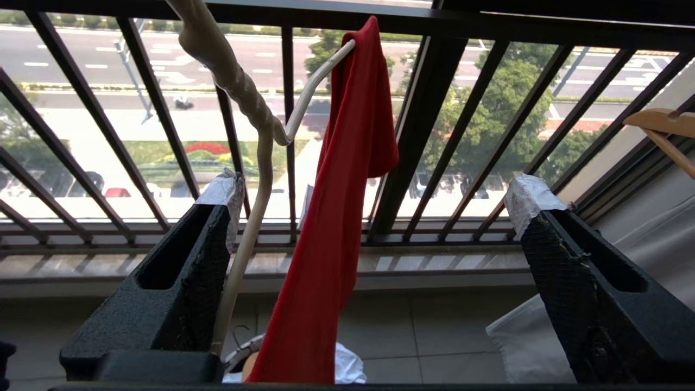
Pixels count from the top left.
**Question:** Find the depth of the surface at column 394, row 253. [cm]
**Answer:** 118.1 centimetres

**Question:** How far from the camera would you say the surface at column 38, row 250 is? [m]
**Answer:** 1.093 metres

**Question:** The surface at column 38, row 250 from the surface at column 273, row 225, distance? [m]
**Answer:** 0.741 metres

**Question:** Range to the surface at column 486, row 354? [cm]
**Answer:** 130.0 centimetres

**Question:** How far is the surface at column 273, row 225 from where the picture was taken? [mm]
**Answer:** 1137 millimetres

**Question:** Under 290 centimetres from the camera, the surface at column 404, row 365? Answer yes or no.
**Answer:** Yes

